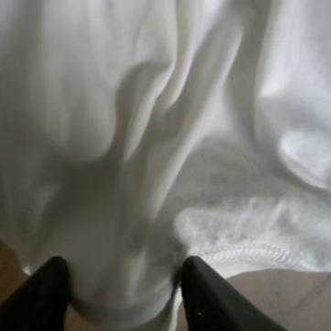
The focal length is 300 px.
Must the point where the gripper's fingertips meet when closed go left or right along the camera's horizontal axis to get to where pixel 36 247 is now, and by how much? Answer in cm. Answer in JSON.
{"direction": "left", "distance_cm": 3.4}

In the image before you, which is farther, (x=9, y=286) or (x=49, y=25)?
(x=9, y=286)

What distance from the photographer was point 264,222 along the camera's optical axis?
0.131 meters

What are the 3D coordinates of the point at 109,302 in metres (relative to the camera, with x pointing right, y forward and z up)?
(-0.017, 0.089, -0.042)

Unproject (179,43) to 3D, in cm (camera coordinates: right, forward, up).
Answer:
(0.5, 11.2, 4.5)

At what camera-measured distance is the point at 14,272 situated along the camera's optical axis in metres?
0.117

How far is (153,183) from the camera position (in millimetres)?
112

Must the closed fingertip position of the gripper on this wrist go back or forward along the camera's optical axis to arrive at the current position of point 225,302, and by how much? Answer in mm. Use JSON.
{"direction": "back", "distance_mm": 29}

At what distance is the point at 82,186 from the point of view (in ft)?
0.356

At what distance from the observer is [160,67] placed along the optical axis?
11.0cm

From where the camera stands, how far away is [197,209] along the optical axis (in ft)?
0.386

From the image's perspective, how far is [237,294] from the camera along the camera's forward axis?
7.0 cm

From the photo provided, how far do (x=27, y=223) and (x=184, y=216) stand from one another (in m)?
0.058

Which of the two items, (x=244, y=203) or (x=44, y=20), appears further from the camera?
(x=244, y=203)

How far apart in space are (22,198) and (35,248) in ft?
0.064

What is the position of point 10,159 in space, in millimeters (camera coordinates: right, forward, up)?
(-55, 99, 2)

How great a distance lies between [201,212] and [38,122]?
6.9cm

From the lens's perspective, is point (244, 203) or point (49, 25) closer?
point (49, 25)

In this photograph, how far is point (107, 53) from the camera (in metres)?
0.104

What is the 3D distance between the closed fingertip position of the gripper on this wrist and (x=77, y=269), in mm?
15

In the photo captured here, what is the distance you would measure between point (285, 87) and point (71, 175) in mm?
93

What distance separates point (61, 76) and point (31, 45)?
14 millimetres

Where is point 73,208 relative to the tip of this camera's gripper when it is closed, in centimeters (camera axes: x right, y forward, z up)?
(-2.0, 1.3, 1.8)

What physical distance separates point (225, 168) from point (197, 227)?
2.7 centimetres

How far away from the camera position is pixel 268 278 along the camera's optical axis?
161 millimetres
